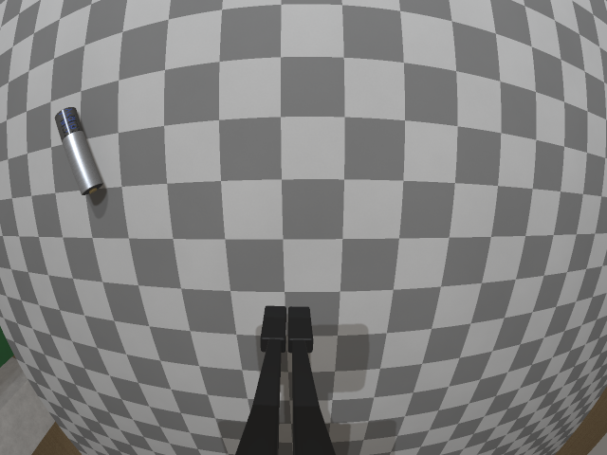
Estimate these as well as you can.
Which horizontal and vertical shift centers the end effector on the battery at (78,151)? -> left 0.112 m, up 0.077 m
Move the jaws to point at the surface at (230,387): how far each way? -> left 0.041 m, down 0.081 m
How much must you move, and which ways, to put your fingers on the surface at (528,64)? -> right 0.140 m, up 0.131 m, forward 0.021 m
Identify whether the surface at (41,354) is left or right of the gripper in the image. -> left
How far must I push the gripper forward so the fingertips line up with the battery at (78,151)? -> 0.019 m
